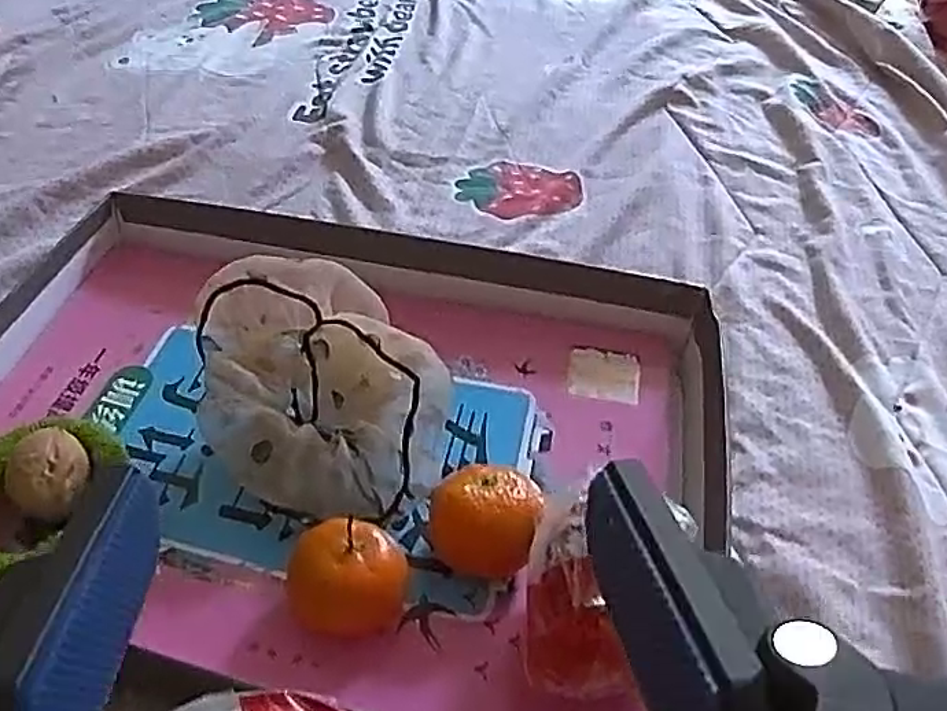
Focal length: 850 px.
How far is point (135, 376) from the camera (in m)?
0.357
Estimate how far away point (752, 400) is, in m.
0.347
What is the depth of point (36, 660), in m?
0.075
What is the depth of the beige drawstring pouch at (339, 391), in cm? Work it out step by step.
Physical span: about 8.8 cm
Edges: (205, 381), (450, 400)
Apparent span = sqrt((450 - 205)^2 + (400 - 381)^2) = 246 px
Depth = focal length * physical span / apparent span = 850 * 8.8 / 246 = 30.4 cm
